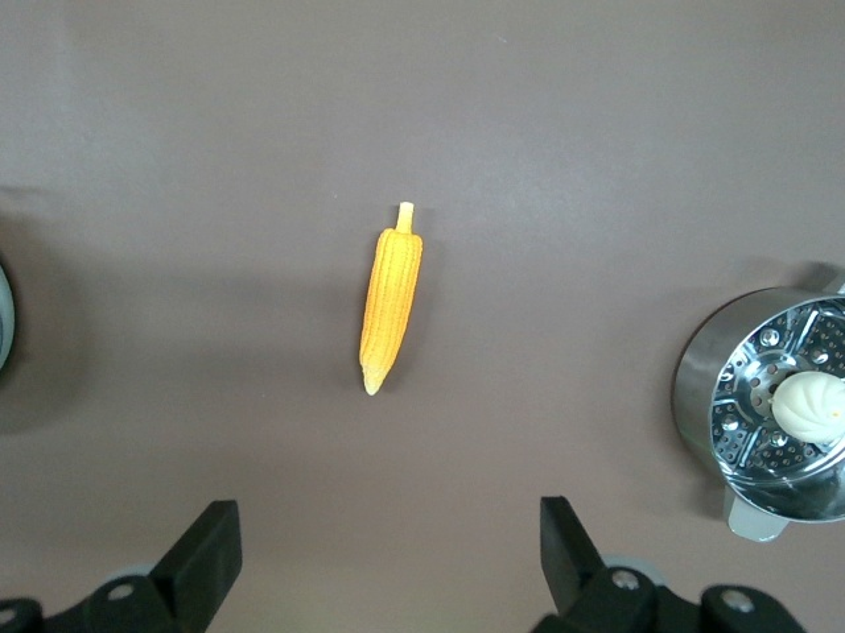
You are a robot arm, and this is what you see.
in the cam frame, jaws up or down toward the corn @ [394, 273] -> Up
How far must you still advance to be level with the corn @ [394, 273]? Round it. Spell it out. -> Fifteen inches
